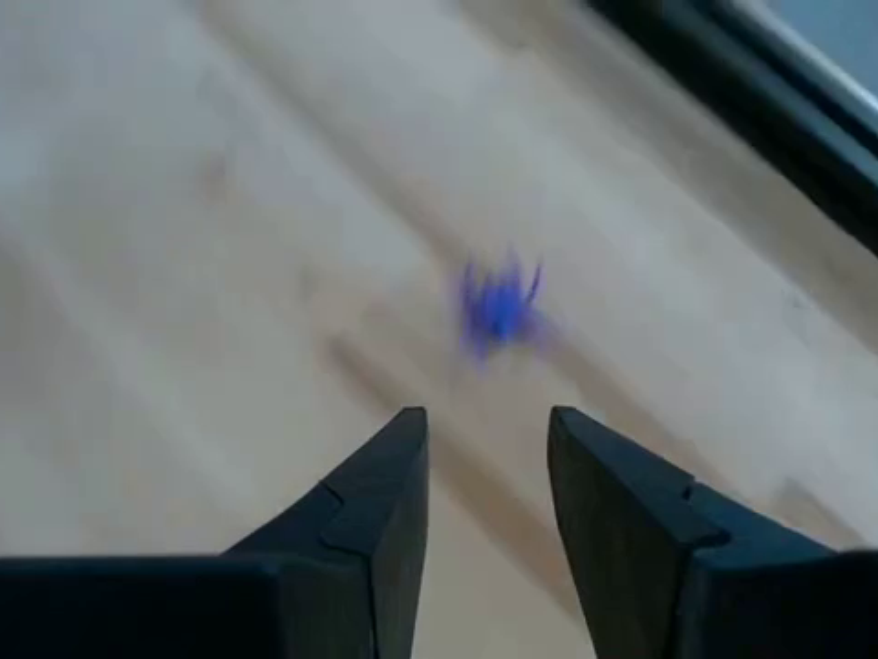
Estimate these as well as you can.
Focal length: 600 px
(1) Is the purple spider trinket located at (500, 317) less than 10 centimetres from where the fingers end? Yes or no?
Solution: yes
